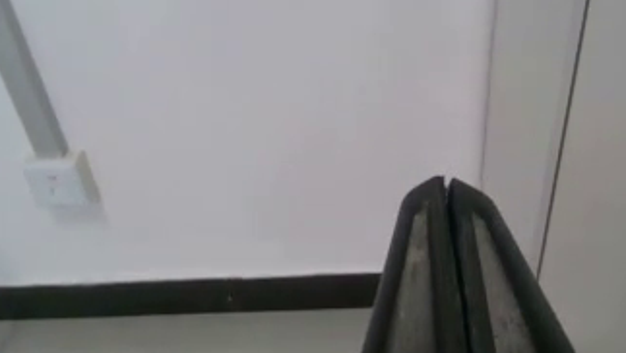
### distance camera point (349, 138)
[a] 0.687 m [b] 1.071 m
[a] 0.687 m

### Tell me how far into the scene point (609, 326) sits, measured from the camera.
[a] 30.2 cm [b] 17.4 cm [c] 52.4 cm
[c] 52.4 cm

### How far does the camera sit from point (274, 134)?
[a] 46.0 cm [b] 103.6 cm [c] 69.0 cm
[c] 69.0 cm

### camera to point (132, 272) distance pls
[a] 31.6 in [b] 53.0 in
[a] 31.6 in

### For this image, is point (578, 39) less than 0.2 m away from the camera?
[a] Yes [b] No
[b] No

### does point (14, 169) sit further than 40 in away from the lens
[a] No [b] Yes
[a] No

